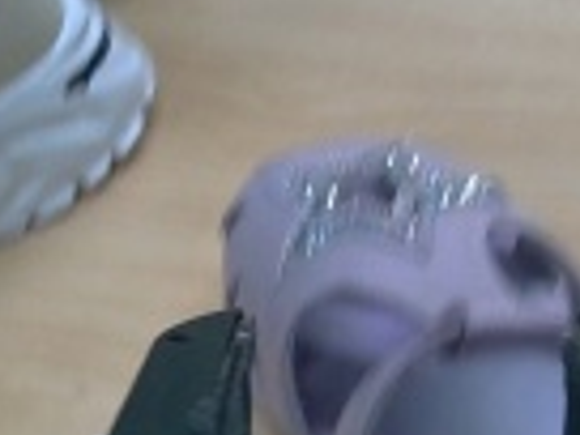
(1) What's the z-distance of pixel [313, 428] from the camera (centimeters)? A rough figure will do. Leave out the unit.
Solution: 17
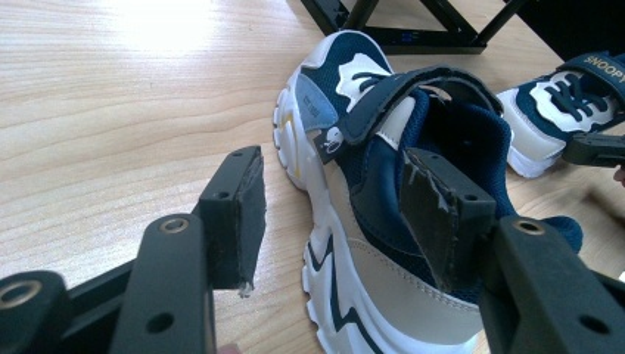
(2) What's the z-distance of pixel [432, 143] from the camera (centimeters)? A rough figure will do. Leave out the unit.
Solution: 17
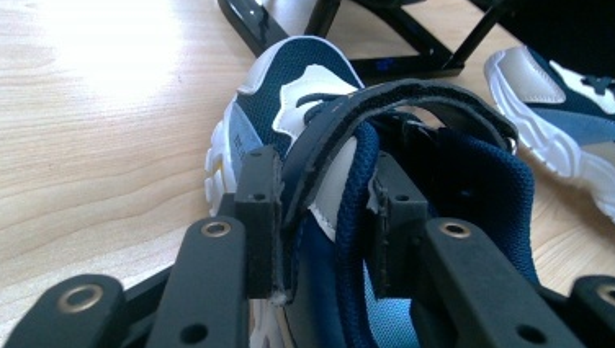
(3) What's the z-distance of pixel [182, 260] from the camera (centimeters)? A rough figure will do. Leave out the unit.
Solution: 6
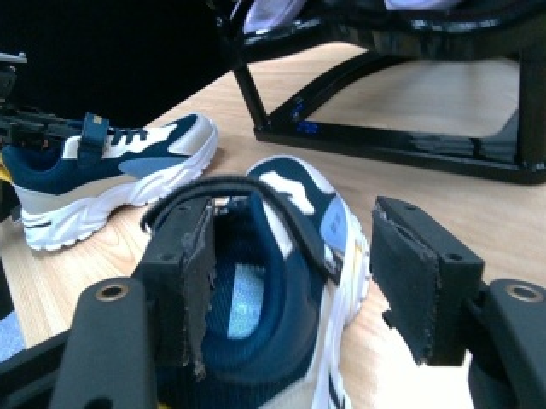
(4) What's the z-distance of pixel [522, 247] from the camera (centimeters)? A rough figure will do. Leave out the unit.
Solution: 20
